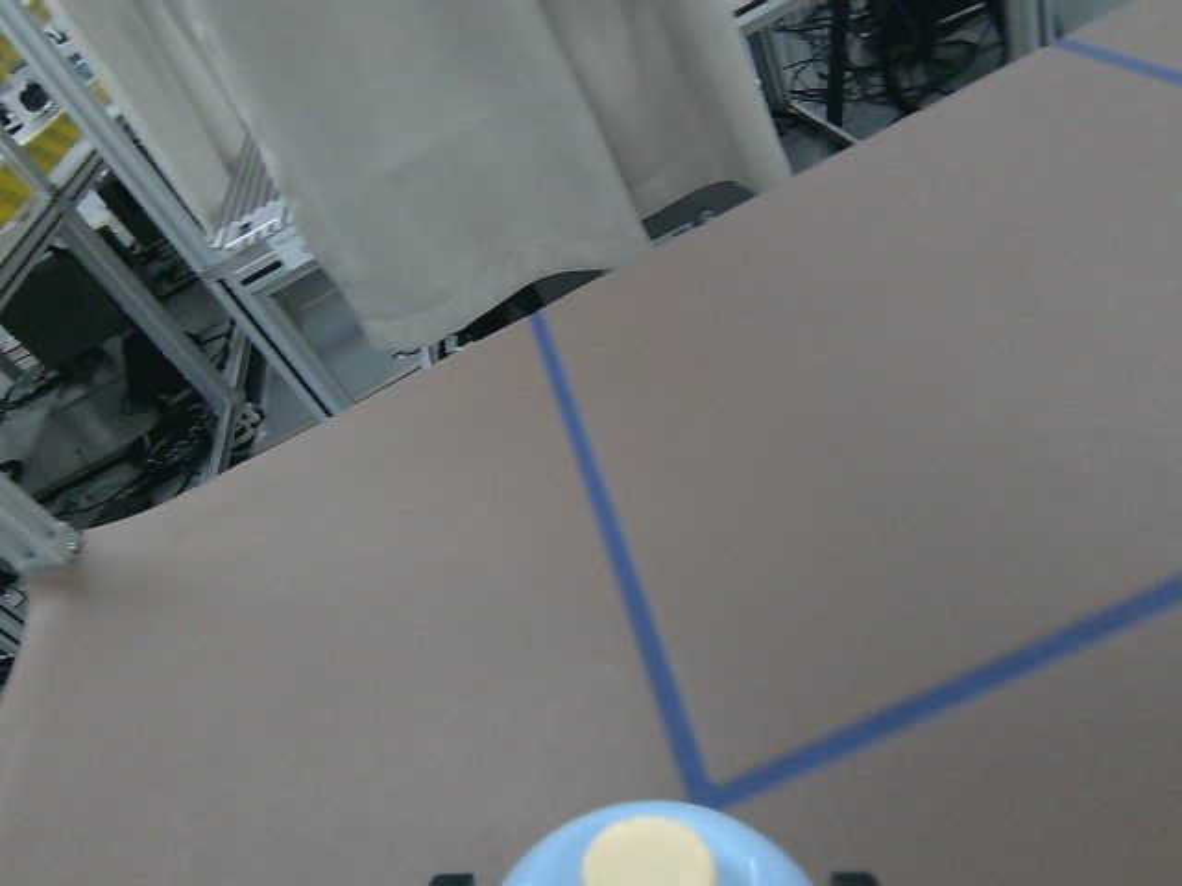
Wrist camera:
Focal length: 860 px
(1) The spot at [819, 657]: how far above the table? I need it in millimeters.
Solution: It's 0 mm up.
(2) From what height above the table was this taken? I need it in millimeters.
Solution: It's 298 mm up.
